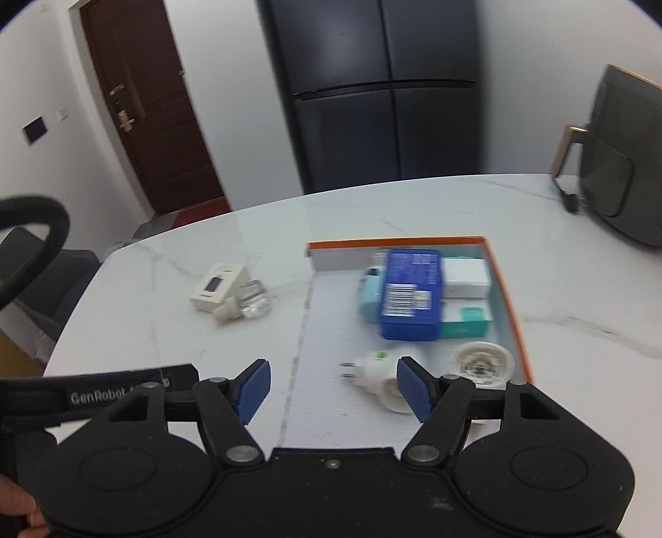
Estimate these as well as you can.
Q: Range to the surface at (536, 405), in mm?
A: 72 millimeters, roughly.
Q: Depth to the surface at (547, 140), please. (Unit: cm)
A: 75.6 centimeters from the camera.
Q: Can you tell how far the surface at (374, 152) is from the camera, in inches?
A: Somewhere near 47.3 inches.
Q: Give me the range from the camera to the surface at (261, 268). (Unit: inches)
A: Estimated at 17.6 inches.
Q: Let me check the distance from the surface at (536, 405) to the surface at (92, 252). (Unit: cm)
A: About 157.8 centimeters.
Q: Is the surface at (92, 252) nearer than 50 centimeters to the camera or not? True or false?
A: false
